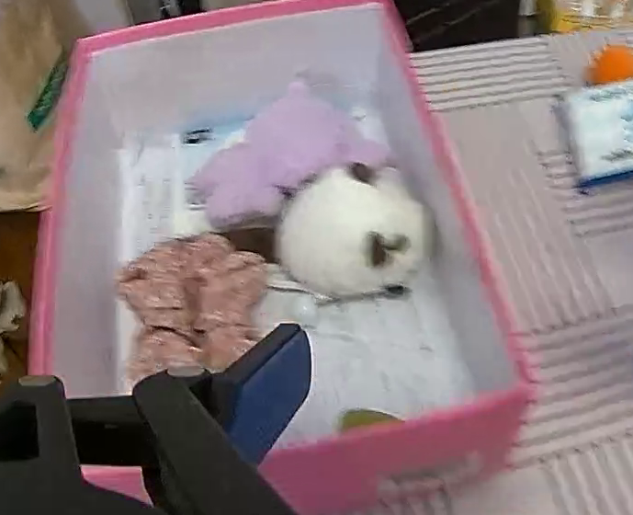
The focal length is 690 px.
sensor-to-spot at (143, 353) distance (centimetres) = 35.2
sensor-to-spot at (425, 507) distance (centimetres) = 32.9
sensor-to-spot at (141, 146) distance (centimetres) = 48.5
sensor-to-spot at (67, 508) distance (centimetres) = 6.6
sensor-to-spot at (343, 11) distance (centimetres) = 42.0
sensor-to-spot at (230, 78) distance (centimetres) = 45.2
